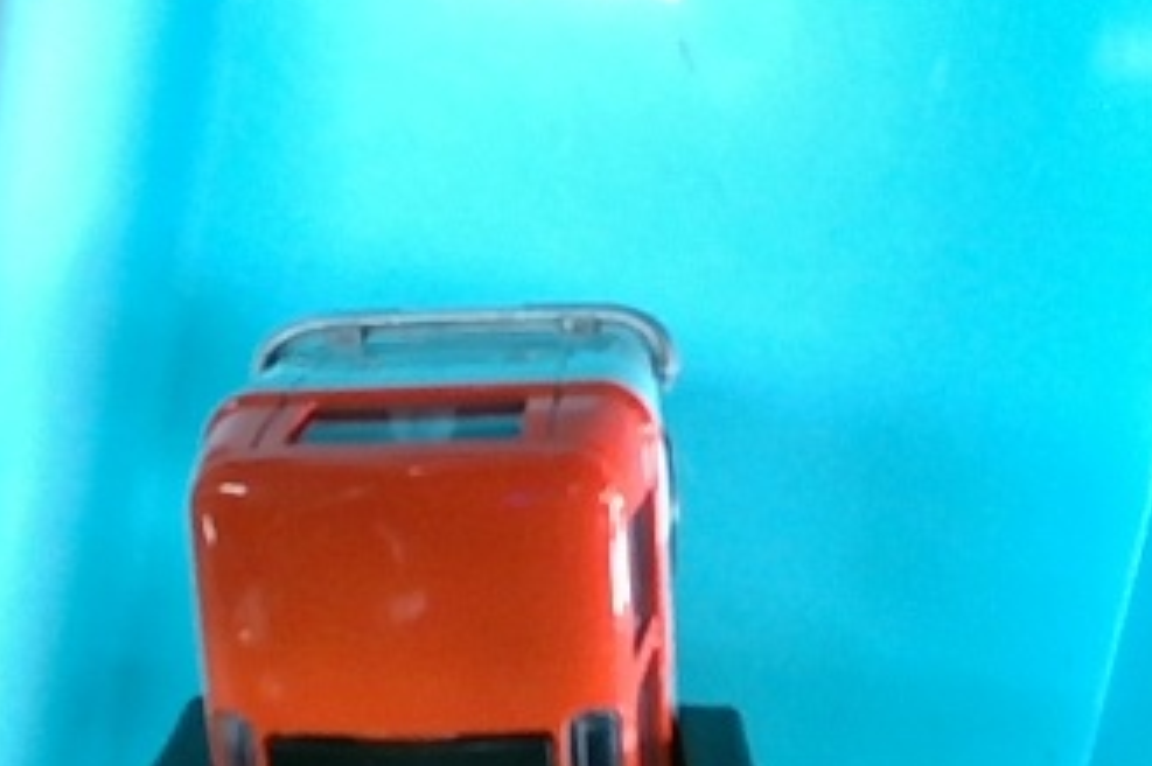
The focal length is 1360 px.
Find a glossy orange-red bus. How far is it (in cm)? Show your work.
Pixel: (432, 491)
Edges: (211, 721), (670, 713)
Size in the image = √((670 − 211)² + (721 − 713)²) = 459 px
Actual size ≈ 4.5 cm
Distance from the camera = focal length × actual size ÷ size in the image = 1360 × 4.5 ÷ 459 = 13.3 cm
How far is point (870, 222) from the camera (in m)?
0.287
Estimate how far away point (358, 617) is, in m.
0.125
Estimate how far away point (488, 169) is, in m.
0.279
